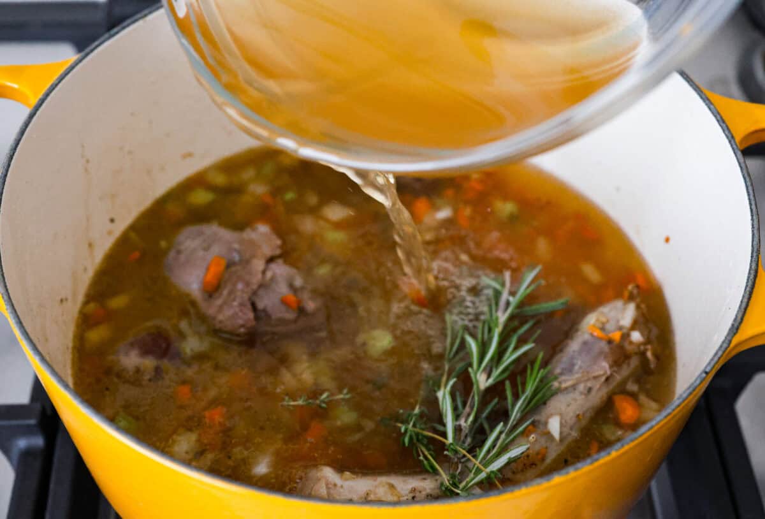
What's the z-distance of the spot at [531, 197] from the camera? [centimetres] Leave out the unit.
53.0
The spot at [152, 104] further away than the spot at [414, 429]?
yes
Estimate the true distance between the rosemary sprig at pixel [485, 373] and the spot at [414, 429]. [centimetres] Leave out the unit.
3.7
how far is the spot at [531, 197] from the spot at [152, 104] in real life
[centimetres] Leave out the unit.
16.2
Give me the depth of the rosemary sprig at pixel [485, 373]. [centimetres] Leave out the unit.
45.0
